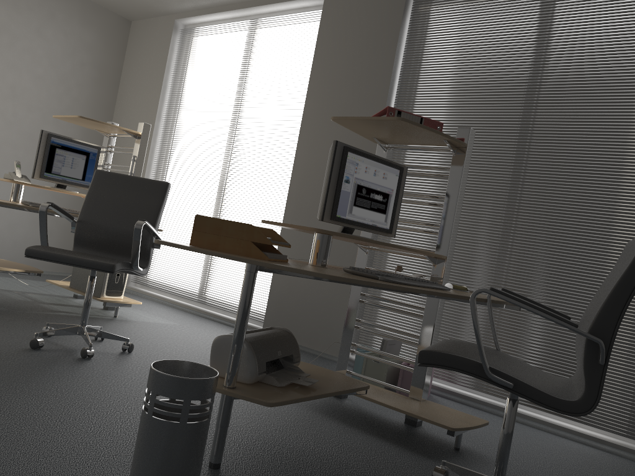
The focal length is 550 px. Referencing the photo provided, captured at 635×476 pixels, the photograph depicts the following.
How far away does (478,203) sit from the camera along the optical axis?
3722mm

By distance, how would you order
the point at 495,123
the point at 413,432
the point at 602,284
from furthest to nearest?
1. the point at 495,123
2. the point at 413,432
3. the point at 602,284

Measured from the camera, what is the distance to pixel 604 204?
3265 mm

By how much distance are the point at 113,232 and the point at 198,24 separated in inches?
132

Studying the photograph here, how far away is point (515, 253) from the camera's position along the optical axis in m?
3.54

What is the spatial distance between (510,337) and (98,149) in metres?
3.44

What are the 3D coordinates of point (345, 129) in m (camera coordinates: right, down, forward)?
(0.22, -0.86, 4.36)

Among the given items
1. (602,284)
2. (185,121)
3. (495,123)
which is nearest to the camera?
(602,284)

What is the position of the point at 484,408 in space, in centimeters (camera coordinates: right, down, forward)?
(104, 106, 343)

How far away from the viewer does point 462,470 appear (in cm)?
206

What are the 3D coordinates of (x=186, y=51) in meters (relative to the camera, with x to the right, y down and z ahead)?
(-1.41, -2.01, 5.93)

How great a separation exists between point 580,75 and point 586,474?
7.62 feet

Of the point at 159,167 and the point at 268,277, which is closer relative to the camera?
the point at 268,277

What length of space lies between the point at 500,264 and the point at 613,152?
94cm

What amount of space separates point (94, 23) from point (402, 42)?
3.65 metres

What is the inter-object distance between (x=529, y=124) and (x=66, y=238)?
16.1 feet

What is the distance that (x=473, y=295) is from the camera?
5.70 ft

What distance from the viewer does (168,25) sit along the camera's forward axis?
5915 mm

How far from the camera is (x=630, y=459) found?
2944 mm

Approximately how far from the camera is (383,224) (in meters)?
2.75

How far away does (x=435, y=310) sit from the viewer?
2821 millimetres

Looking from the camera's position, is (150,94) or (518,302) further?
(150,94)

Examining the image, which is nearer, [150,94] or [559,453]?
[559,453]
